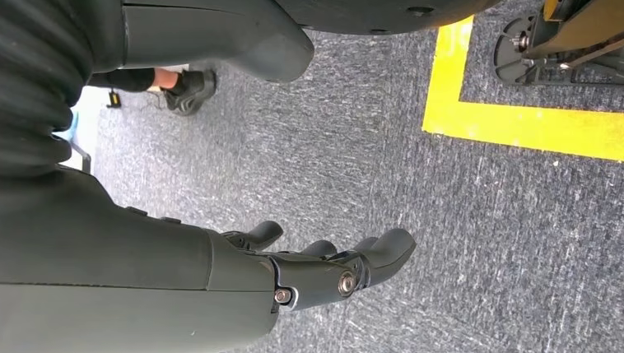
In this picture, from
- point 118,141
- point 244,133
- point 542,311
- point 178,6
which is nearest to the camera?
point 178,6

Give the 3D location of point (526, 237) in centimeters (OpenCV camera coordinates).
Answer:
(22.9, 6.5, 38.9)

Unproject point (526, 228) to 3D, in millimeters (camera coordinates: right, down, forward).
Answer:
(229, 55, 389)

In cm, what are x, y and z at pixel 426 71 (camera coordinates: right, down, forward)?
(14.7, -13.5, 47.0)

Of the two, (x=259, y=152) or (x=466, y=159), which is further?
(x=259, y=152)

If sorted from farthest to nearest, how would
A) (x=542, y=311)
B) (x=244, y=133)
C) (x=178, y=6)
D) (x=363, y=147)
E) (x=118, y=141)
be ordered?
(x=118, y=141), (x=244, y=133), (x=363, y=147), (x=542, y=311), (x=178, y=6)

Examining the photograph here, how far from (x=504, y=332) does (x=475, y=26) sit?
13.79 inches

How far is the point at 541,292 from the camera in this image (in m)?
0.38

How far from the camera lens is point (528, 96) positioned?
1.260 ft

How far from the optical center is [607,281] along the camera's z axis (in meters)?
0.34

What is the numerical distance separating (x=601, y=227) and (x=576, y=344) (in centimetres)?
11.9

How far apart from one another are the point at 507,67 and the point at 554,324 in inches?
10.79

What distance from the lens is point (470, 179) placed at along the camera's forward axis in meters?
0.43

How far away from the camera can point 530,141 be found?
0.38 m

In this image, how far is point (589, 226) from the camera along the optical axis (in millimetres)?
348

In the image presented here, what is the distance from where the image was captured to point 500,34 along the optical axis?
1.310ft

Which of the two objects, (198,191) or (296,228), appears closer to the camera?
(296,228)

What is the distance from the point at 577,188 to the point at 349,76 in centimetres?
33.2

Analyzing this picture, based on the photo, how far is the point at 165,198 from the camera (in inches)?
40.65

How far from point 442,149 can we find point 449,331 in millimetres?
226

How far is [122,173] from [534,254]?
1270 millimetres

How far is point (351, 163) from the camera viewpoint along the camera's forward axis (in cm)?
55.9
